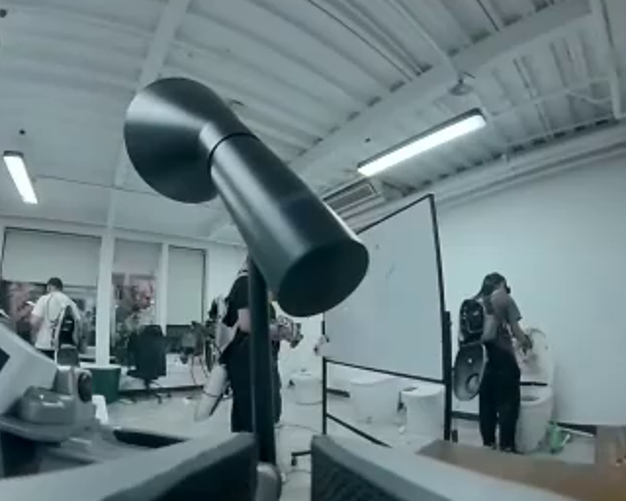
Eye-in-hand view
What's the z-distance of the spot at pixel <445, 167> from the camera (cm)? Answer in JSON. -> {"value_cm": 372}
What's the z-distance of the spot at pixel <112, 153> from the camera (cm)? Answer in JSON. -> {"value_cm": 282}
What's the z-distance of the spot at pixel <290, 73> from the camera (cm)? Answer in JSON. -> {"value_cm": 224}
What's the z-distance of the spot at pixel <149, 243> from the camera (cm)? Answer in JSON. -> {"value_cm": 453}
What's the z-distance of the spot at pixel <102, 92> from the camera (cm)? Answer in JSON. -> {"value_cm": 203}
